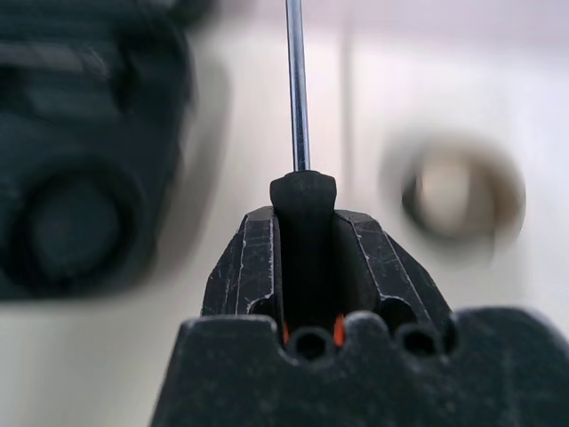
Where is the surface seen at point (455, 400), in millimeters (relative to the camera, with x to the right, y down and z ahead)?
(23, 25, 46)

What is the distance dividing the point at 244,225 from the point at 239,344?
4.1 centimetres

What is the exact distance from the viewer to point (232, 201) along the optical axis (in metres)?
0.165

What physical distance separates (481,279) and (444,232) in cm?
2.6

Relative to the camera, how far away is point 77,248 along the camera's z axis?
0.446 ft

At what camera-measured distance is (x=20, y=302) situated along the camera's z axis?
0.418 ft

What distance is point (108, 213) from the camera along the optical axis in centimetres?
14.1

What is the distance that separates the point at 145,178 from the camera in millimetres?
143

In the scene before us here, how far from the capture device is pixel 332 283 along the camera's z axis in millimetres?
94

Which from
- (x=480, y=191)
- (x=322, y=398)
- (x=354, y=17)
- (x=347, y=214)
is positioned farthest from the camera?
(x=354, y=17)

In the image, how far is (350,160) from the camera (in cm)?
18.0

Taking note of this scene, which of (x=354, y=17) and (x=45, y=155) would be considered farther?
(x=354, y=17)

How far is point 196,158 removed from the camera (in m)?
0.173

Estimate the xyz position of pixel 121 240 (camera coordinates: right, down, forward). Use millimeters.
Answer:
(-62, 11, 135)

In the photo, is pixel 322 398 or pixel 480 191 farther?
pixel 480 191

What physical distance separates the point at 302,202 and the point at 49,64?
0.151m

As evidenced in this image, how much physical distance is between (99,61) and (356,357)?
0.590 ft

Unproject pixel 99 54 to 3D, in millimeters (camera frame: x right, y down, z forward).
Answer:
(-88, -77, 170)

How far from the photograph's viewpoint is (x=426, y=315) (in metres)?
0.061

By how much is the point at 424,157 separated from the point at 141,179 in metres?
0.134

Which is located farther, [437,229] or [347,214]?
[437,229]

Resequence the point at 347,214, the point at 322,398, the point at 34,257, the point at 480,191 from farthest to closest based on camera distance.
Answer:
the point at 480,191 → the point at 34,257 → the point at 347,214 → the point at 322,398

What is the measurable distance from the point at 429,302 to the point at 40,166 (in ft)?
0.513
